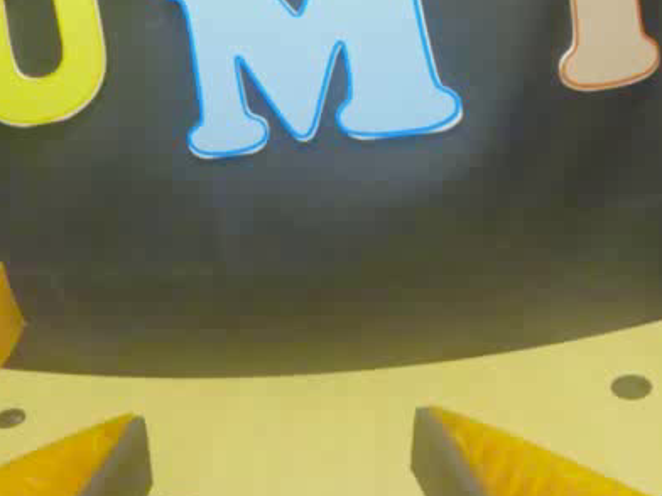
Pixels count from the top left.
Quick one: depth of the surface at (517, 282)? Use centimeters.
73.4 centimeters.
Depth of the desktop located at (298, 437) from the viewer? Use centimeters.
65.0 centimeters.
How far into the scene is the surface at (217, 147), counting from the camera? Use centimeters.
67.0 centimeters.
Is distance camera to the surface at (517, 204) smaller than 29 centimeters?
No.
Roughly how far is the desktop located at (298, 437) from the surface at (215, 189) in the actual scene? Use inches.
15.0 inches.
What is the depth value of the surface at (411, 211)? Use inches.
27.2 inches.
